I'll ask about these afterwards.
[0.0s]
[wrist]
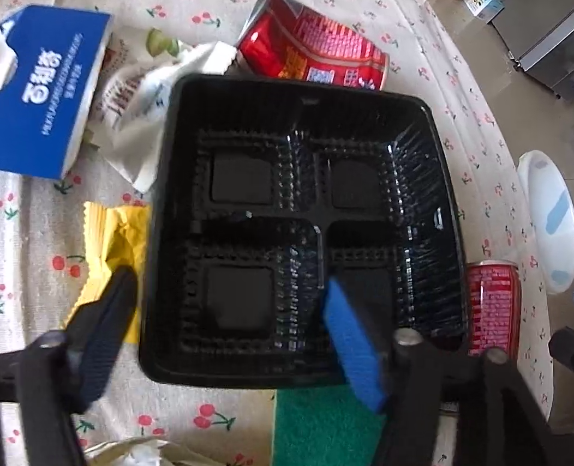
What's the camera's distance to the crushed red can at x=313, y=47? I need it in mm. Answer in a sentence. Seen from the camera, the crushed red can at x=313, y=47 lies at a depth of 164 mm.
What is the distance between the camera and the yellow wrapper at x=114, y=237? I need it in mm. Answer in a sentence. The distance from the camera to the yellow wrapper at x=114, y=237 is 118 mm.
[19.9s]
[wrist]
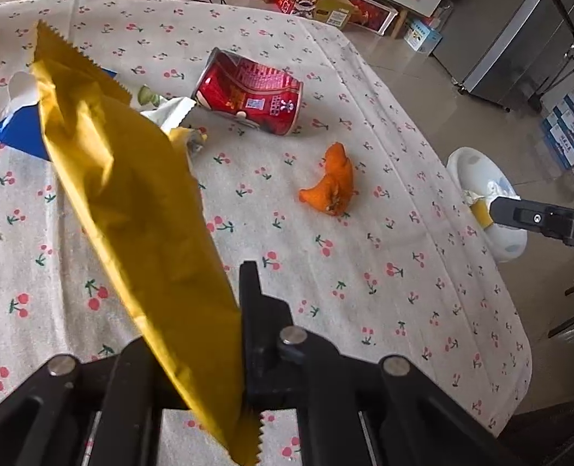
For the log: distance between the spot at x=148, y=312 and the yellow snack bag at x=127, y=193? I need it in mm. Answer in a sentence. The distance from the spot at x=148, y=312 to the yellow snack bag at x=127, y=193 is 25 mm.
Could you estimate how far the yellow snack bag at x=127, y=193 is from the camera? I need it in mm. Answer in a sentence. The yellow snack bag at x=127, y=193 lies at roughly 64 mm from the camera.
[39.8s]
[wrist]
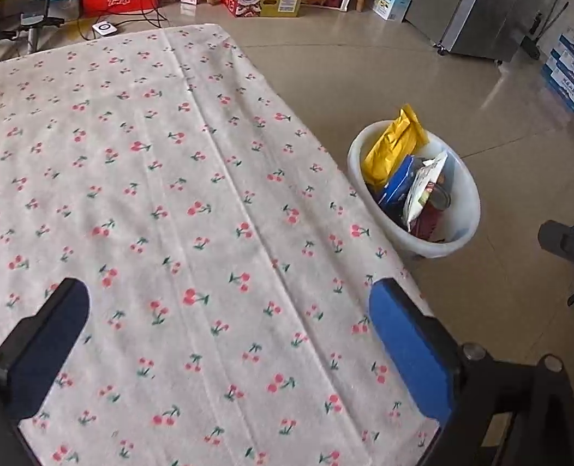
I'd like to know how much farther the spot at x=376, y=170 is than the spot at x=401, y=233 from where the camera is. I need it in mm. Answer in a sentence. Relative to the spot at x=401, y=233, the spot at x=376, y=170 is further back by 50 mm.
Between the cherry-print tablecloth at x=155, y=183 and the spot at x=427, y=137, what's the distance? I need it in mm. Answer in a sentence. The actual distance between the cherry-print tablecloth at x=155, y=183 and the spot at x=427, y=137 is close to 358 mm.
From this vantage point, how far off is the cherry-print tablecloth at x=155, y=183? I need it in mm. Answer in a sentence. The camera is separated from the cherry-print tablecloth at x=155, y=183 by 268 mm.
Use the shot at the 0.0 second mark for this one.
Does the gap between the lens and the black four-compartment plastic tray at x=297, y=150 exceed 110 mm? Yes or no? Yes.
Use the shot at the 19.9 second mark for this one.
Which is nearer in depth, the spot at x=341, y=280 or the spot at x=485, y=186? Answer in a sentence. Out of the spot at x=341, y=280 and the spot at x=485, y=186, closest to the camera is the spot at x=341, y=280.
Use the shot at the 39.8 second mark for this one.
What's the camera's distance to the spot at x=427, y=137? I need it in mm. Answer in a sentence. The distance between the camera and the spot at x=427, y=137 comes out to 424 mm.
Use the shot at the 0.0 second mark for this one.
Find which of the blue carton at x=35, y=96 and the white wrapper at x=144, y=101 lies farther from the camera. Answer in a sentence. When the blue carton at x=35, y=96 and the white wrapper at x=144, y=101 are compared by camera distance, the farther is the white wrapper.
